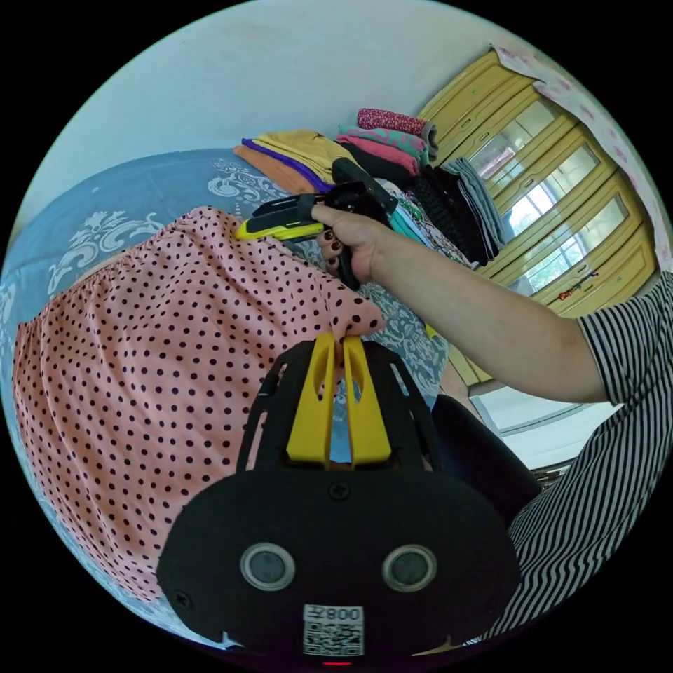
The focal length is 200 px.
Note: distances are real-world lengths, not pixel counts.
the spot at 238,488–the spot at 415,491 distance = 2.1 inches.
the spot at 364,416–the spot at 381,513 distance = 1.5 inches.
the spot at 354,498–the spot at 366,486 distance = 0.2 inches.
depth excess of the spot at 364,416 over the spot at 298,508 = 1.3 inches.
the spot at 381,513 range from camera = 1.6 inches.
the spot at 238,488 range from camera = 1.8 inches.
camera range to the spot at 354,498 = 1.8 inches.
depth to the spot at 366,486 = 1.9 inches.
